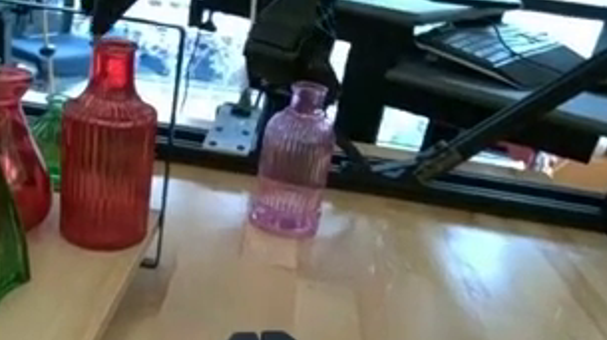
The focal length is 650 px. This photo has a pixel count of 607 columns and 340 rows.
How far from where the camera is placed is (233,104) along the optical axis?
835 millimetres

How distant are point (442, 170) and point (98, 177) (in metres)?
0.41

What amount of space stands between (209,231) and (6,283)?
0.762 ft

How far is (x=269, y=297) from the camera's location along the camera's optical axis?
47.1 centimetres

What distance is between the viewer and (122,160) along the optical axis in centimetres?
38.4

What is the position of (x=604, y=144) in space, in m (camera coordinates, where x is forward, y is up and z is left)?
(0.928, 0.030, -0.388)

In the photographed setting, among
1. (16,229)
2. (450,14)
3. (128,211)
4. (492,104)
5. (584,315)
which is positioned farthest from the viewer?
(450,14)

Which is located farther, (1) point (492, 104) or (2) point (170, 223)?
(1) point (492, 104)

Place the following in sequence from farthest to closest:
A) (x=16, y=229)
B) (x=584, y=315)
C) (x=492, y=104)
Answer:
1. (x=492, y=104)
2. (x=584, y=315)
3. (x=16, y=229)

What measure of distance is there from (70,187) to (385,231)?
322 mm

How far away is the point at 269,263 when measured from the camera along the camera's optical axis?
20.49 inches

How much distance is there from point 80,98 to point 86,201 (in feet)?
0.21

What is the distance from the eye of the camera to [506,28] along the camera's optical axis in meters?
1.35

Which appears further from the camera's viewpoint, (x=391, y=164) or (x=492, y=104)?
(x=492, y=104)

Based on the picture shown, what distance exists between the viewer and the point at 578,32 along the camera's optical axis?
3618 mm

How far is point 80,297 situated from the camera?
1.129 feet

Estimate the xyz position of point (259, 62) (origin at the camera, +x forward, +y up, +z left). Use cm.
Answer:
(65.6, 10.5, 4.6)

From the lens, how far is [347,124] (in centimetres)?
106.5

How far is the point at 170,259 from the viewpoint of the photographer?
1.612 ft

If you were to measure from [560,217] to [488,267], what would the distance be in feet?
0.55

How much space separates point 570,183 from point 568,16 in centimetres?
301.4

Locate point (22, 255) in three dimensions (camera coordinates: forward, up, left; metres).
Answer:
(0.346, -0.048, 0.160)

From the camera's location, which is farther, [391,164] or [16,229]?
[391,164]
